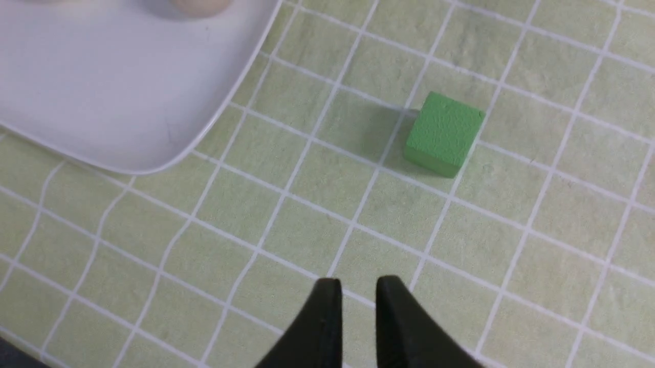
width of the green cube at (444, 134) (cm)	3.5
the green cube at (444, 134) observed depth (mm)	267
